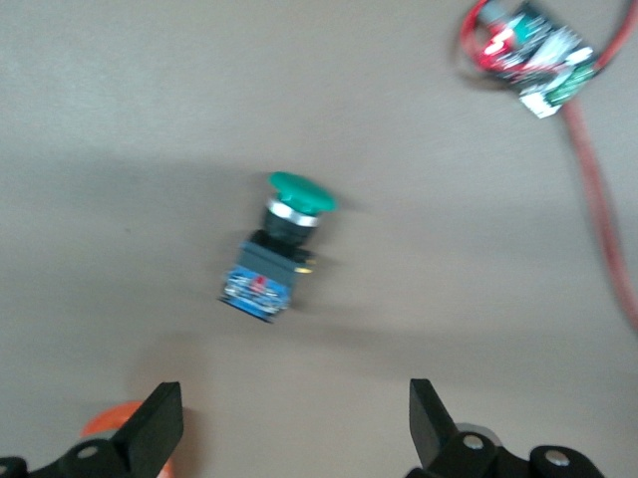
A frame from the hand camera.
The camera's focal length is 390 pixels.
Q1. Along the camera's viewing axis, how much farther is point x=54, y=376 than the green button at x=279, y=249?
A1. 5.5 cm.

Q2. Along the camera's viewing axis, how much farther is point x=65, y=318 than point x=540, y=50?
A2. 6.2 cm.

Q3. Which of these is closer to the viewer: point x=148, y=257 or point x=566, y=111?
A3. Point x=566, y=111.

